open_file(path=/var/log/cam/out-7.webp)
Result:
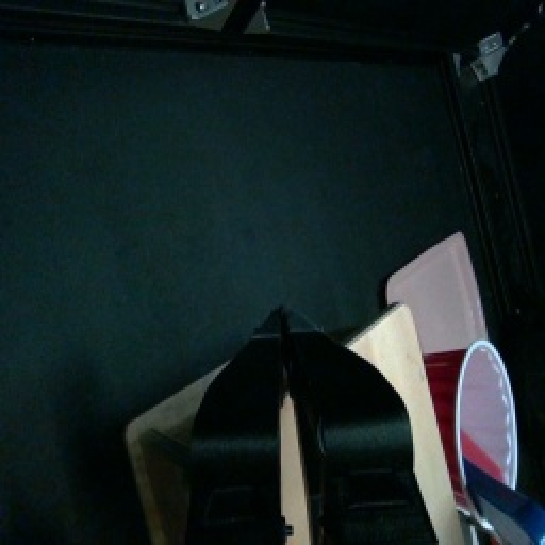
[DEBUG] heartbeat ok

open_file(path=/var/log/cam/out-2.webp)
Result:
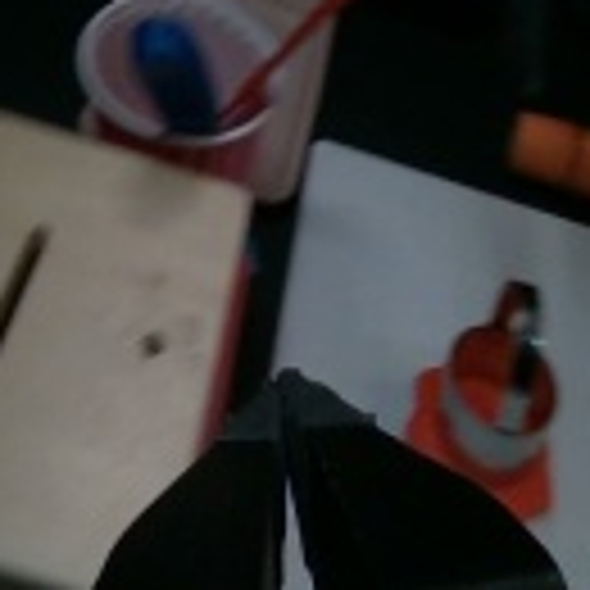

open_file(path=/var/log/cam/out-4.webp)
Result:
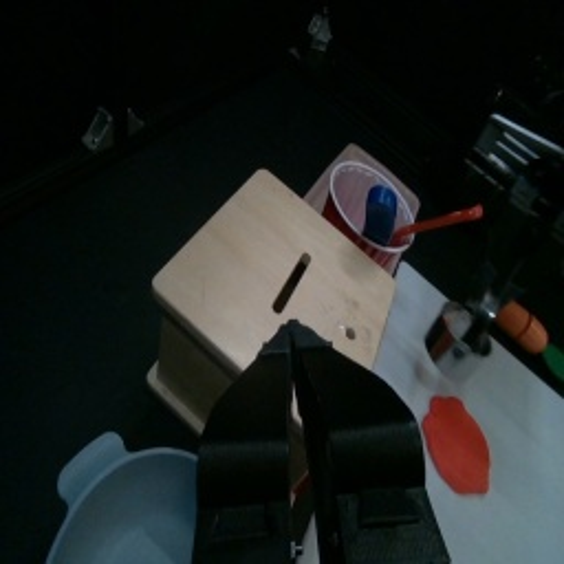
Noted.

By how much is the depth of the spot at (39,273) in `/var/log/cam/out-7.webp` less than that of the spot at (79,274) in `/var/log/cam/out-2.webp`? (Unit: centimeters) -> 8.1 cm
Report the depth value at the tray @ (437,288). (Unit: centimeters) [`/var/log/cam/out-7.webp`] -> 42.0 cm
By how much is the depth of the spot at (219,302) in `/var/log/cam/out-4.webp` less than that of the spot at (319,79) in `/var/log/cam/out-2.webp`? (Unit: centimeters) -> 30.5 cm
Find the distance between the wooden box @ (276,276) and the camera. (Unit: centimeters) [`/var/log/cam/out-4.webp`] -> 25.8 cm
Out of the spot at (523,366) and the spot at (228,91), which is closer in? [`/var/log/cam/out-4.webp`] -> The spot at (523,366)
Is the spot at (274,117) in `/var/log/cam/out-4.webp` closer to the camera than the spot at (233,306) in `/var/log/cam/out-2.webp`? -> No
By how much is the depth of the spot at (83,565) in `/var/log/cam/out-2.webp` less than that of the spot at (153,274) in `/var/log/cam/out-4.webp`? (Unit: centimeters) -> 14.6 cm
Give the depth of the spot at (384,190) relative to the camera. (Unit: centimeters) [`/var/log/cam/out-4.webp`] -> 27.7 cm
